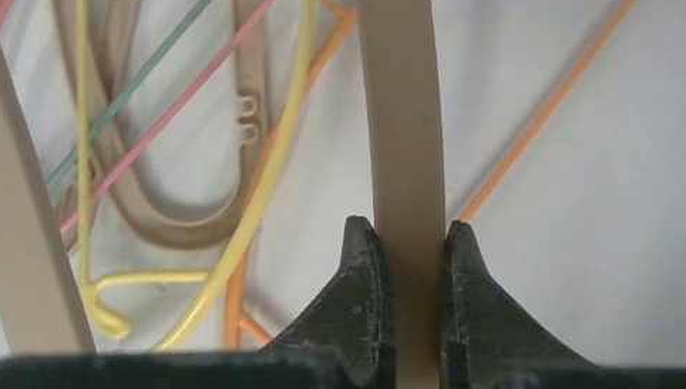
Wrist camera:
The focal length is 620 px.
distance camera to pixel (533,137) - 31.7 centimetres
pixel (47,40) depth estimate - 34.4 centimetres
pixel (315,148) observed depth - 32.7 centimetres
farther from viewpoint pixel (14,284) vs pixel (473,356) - Pixel (14,284)
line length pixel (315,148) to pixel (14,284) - 19.7 centimetres
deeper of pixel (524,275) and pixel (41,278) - Pixel (524,275)
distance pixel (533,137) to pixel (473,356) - 26.6 centimetres
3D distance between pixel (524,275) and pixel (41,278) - 23.2 centimetres
